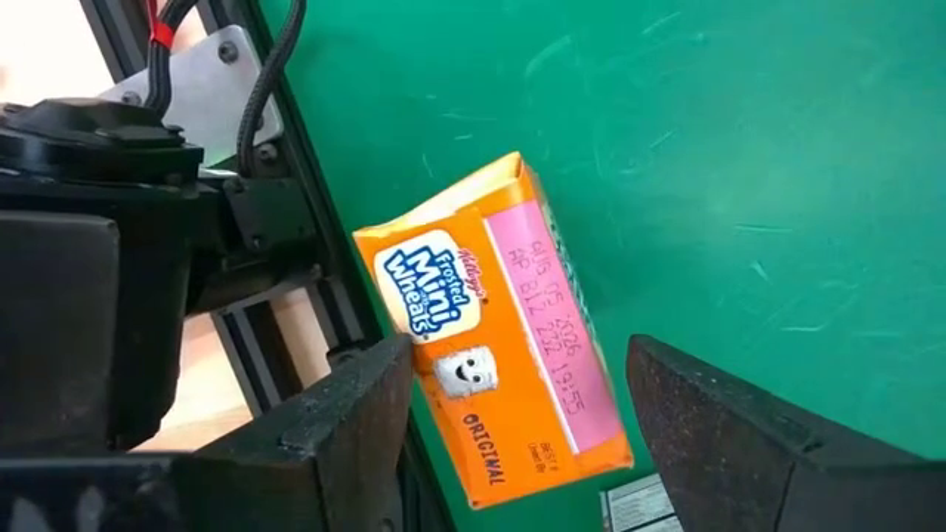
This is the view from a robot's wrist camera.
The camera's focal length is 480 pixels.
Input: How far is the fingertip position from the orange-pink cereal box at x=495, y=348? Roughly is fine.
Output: about 1 cm
